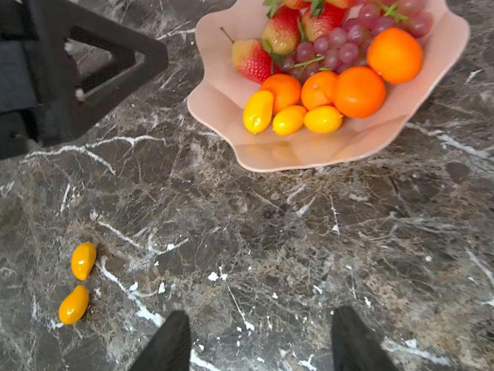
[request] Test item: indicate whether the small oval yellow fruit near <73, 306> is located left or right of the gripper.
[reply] It's left for the small oval yellow fruit near <73, 306>.
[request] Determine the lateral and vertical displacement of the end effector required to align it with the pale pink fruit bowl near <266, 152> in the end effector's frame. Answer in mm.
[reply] In gripper coordinates, pointing the fingers straight at the pale pink fruit bowl near <266, 152> calls for a shift of 7 millimeters right and 36 millimeters down.
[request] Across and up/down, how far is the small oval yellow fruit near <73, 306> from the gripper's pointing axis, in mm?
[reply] In the end effector's frame, pointing the fingers straight at the small oval yellow fruit near <73, 306> calls for a shift of 207 millimeters left and 211 millimeters down.
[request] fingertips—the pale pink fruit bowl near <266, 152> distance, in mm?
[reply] I estimate 182 millimeters.
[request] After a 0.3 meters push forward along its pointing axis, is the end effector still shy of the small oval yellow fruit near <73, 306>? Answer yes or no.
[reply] no
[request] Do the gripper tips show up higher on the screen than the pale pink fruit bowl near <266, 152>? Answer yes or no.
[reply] No.
